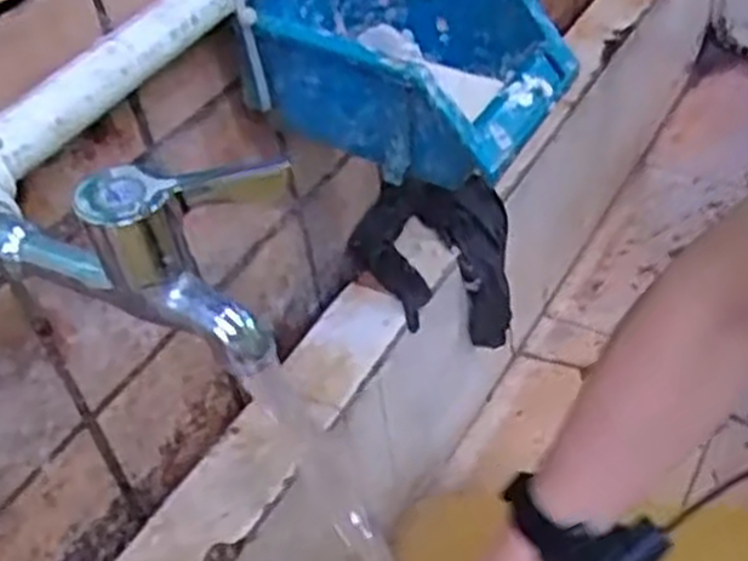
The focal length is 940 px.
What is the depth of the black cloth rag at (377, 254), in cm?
72.4
